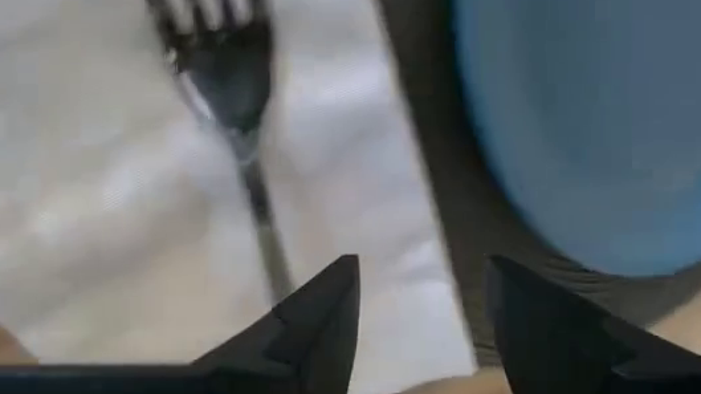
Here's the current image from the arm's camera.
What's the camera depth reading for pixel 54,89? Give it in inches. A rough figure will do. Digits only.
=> 4
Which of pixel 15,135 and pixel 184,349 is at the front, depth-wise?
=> pixel 15,135
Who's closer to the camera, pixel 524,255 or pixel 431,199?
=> pixel 431,199
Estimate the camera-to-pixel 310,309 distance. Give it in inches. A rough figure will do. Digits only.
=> 3
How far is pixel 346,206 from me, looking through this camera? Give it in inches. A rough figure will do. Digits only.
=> 6
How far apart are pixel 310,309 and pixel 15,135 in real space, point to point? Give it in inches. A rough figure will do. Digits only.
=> 3
